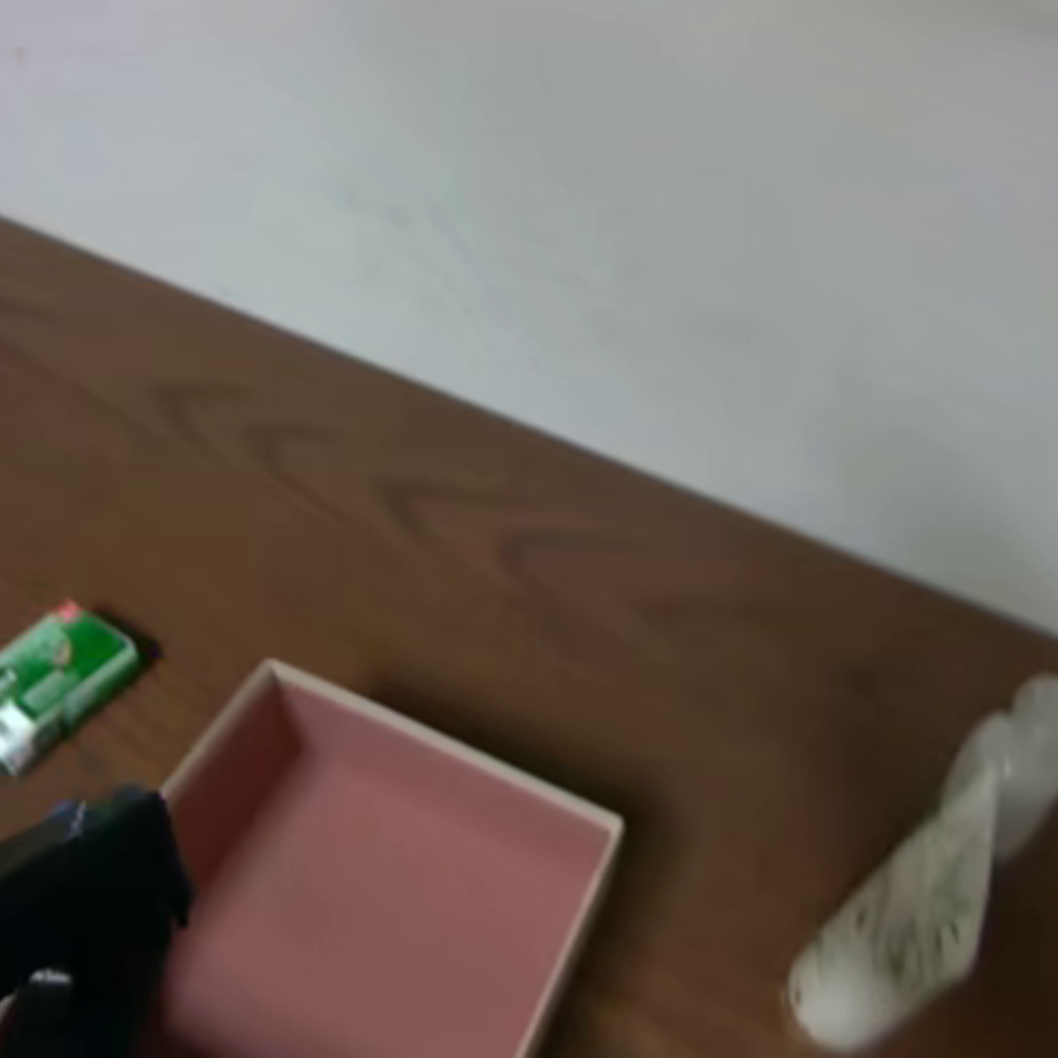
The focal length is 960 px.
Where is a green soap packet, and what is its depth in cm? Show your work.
Position in the image: (30, 692)
Edge pixels: (9, 648), (77, 725)
Size in the image = √((77 − 9)² + (725 − 648)²) = 103 px
Actual size ≈ 5.8 cm
Distance = focal length × actual size ÷ size in the image = 960 × 5.8 ÷ 103 = 54.1 cm
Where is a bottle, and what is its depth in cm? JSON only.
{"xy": [894, 950], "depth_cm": 33.9}
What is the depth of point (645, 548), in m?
0.646
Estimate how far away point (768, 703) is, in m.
0.578
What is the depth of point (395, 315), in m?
0.690
